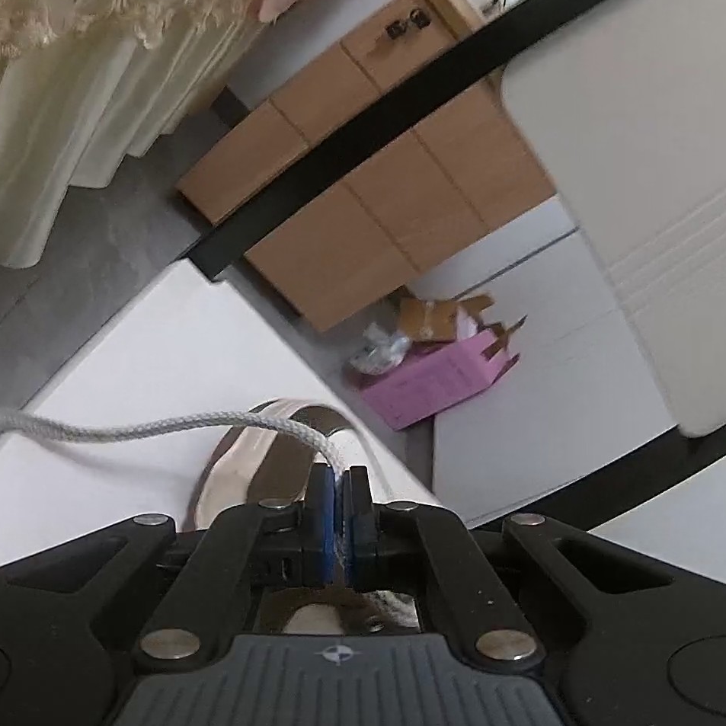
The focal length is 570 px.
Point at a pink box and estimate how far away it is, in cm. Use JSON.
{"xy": [436, 378], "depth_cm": 118.0}
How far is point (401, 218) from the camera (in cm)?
95.3
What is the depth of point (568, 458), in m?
0.92
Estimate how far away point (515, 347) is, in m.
1.23
